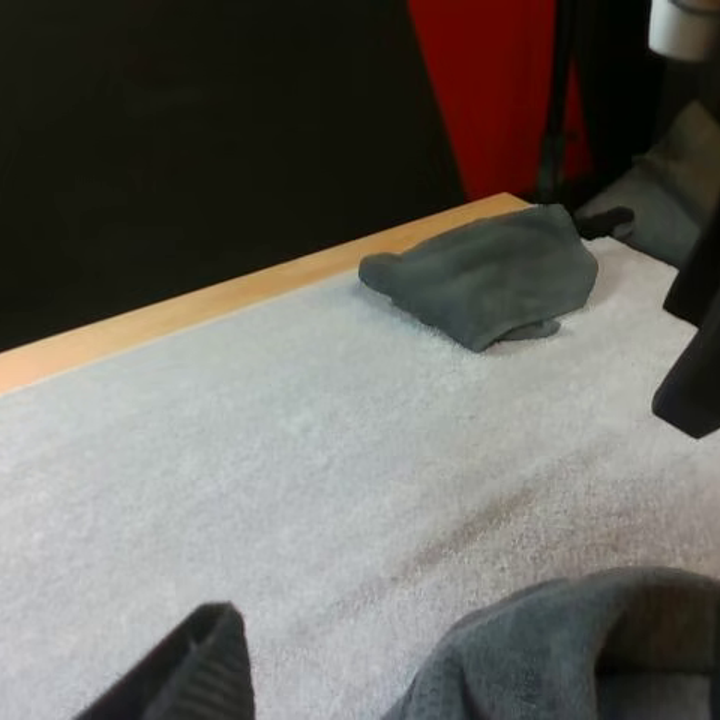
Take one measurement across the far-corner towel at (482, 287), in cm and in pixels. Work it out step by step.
Physical size ≈ 7.5 cm
Opposite edges: (466, 225), (496, 340)
Apparent size = √((496 − 466)² + (340 − 225)²) = 119 px
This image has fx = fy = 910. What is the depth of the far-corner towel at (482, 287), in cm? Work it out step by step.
Depth = focal length × physical size / apparent size = 910 × 7.5 / 119 = 57.4 cm
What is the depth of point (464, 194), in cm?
93.1
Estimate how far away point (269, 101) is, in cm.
74.5
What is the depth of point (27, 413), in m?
0.484
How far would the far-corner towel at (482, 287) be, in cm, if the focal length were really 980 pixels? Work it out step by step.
Depth = focal length × physical size / apparent size = 980 × 7.5 / 119 = 61.8 cm
